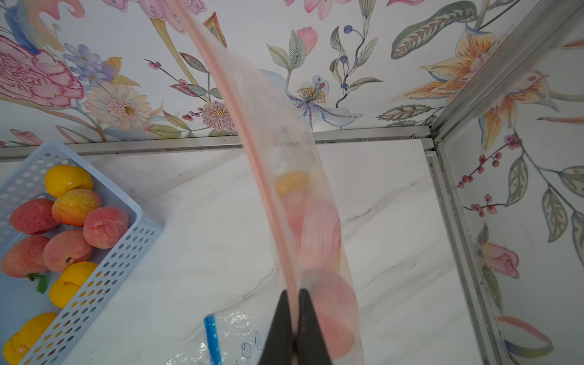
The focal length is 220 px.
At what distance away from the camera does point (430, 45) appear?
33.0cm

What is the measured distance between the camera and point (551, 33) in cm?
27.9

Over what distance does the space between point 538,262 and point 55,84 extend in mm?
810

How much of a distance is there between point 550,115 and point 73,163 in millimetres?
783

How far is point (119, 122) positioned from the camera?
0.460m

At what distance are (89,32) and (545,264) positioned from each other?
0.710 m

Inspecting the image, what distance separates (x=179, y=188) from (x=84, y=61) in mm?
233

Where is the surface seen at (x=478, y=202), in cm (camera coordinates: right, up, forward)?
(35.3, -3.4, 41.3)

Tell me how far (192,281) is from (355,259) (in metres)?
0.281

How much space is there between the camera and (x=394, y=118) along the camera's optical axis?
479 millimetres

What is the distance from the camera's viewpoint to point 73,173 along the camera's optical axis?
15.67 inches

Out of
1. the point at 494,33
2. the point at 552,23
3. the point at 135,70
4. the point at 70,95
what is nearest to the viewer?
the point at 552,23

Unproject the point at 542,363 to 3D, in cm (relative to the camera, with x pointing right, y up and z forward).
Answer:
(36.2, -24.4, 32.1)

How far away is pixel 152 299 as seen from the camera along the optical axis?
373 millimetres

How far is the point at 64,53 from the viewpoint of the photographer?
32.8cm

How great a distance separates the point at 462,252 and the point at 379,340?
0.218m

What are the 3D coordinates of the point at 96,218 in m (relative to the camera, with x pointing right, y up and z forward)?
(-0.320, -0.056, 0.363)

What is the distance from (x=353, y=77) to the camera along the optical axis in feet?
1.263

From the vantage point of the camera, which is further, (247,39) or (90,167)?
(90,167)

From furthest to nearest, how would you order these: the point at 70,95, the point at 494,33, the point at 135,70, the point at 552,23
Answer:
the point at 70,95 > the point at 135,70 > the point at 494,33 > the point at 552,23

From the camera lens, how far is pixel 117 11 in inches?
11.07

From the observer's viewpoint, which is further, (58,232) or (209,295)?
(58,232)

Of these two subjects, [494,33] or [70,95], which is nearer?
[494,33]
